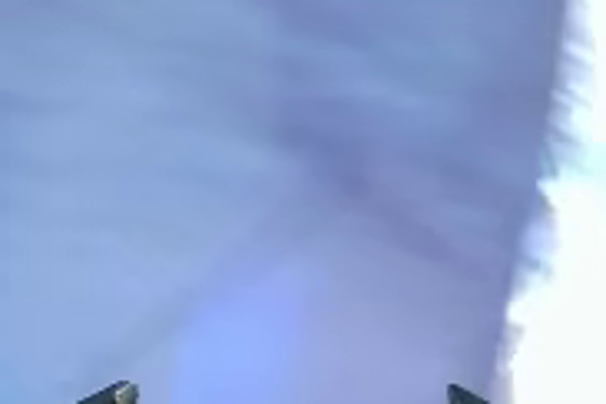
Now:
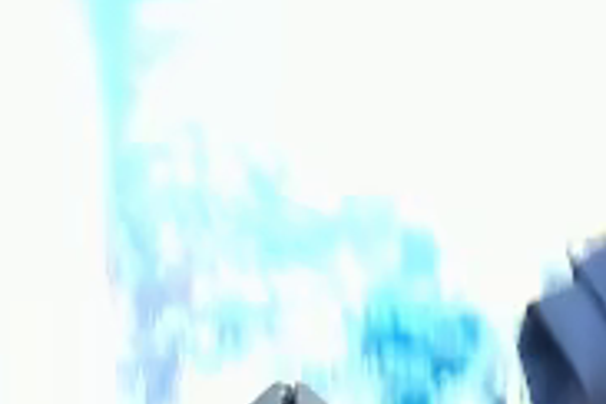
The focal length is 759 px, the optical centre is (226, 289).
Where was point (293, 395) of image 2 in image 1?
on the gripper
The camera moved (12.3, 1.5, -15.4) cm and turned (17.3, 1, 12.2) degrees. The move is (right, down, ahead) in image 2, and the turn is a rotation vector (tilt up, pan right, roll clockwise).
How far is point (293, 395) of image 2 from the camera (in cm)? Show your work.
In image 1: it moves with the camera, so can't triangulate
Estimated depth ≈ 15.7 cm
